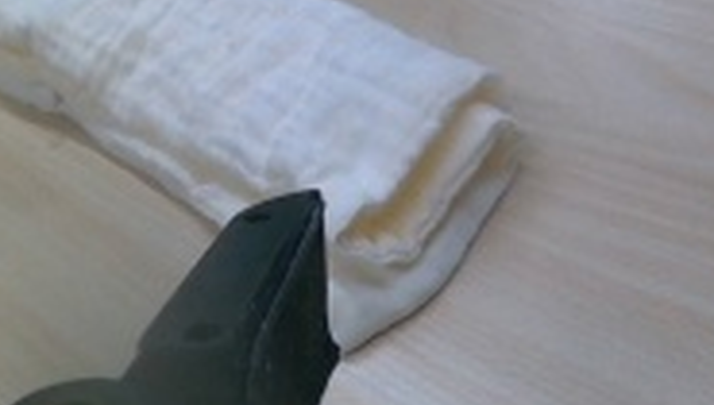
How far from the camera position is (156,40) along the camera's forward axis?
0.255 metres

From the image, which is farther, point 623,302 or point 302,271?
point 623,302

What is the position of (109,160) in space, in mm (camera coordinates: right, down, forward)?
(-73, -13, 266)

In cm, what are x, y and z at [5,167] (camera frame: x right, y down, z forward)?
(-10.9, -1.1, 28.0)

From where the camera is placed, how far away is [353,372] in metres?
0.185

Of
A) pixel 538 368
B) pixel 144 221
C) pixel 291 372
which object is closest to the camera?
pixel 291 372

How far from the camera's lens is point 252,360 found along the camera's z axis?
0.072 m

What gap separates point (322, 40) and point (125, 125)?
0.226 ft

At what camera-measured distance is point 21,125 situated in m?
0.295

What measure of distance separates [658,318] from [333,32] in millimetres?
113

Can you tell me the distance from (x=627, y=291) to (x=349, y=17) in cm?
10.9

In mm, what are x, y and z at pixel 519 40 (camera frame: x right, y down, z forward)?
(48, -48, 245)

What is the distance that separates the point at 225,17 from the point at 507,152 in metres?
0.092

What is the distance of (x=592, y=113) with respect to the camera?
0.706 feet

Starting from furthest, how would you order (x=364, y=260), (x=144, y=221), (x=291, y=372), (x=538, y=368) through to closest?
(x=144, y=221)
(x=364, y=260)
(x=538, y=368)
(x=291, y=372)

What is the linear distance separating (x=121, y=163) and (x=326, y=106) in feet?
0.272

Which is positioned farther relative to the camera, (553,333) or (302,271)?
(553,333)

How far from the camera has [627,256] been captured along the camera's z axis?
0.182 m

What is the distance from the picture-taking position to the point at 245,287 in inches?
3.19

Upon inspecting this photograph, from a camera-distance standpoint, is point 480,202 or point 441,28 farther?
point 441,28

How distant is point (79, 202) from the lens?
25.6 centimetres

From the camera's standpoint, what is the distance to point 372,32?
22.5 centimetres
